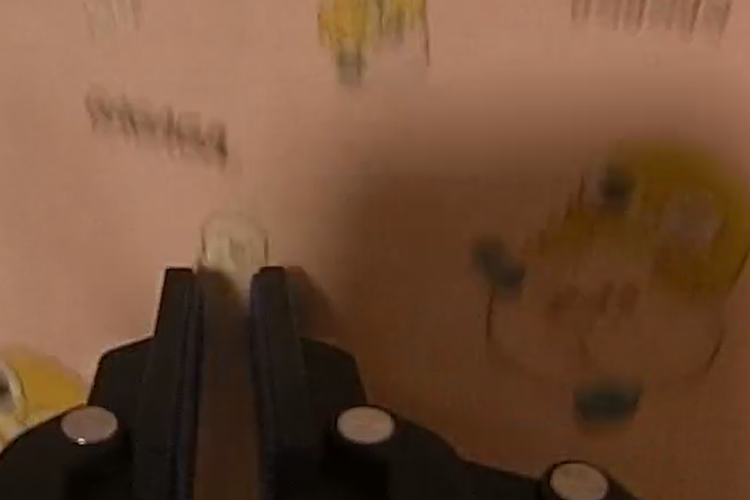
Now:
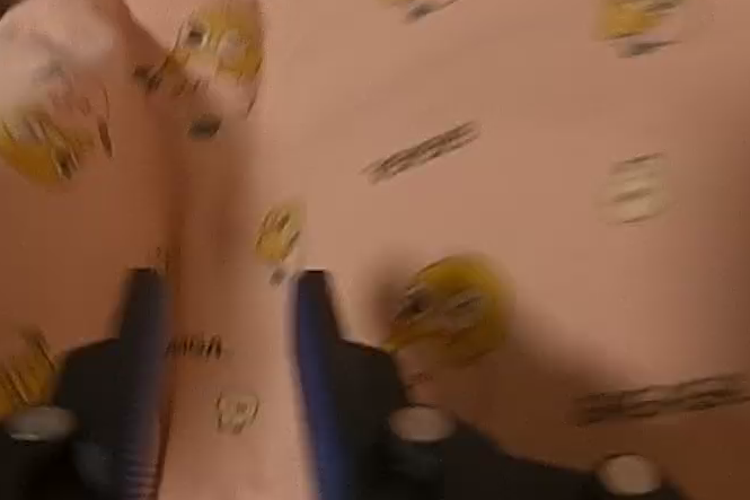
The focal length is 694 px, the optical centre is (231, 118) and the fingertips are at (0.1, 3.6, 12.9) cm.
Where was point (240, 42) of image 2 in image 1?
out of view
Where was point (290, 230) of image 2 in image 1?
[382, 10]
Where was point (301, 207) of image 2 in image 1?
out of view
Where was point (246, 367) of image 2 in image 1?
[257, 185]
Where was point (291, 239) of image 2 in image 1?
[382, 24]
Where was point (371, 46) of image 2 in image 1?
out of view
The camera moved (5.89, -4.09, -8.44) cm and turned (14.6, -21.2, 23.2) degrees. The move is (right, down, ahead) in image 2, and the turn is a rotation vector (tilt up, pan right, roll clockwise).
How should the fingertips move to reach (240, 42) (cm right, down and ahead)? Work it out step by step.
In image 1: out of view, so can't triangulate
Depth by eye ≈ 23.7 cm
Right of the camera = (x - centre x) × depth / focal length = (240 - 231) × 23.7 / 694 = 0.3 cm
Down from the camera = (y - centre y) × depth / focal length = (42 - 118) × 23.7 / 694 = -2.6 cm
Offset = (right, down, depth) - fingertips = (0.3, -2.6, 23.7) - (0.1, 3.6, 12.9) = (0.2, -6.2, 10.8) cm
Between the fingers? no
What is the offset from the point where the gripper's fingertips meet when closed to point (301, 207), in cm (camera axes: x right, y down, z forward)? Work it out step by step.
In image 1: out of view, so can't triangulate
Depth by eye ≈ 19.8 cm
Right of the camera = (x - centre x) × depth / focal length = (301 - 231) × 19.8 / 694 = 2.0 cm
Down from the camera = (y - centre y) × depth / focal length = (207 - 118) × 19.8 / 694 = 2.5 cm
Offset = (right, down, depth) - fingertips = (2.0, 2.5, 19.8) - (0.1, 3.6, 12.9) = (1.9, -1.1, 6.9) cm
Between the fingers? no
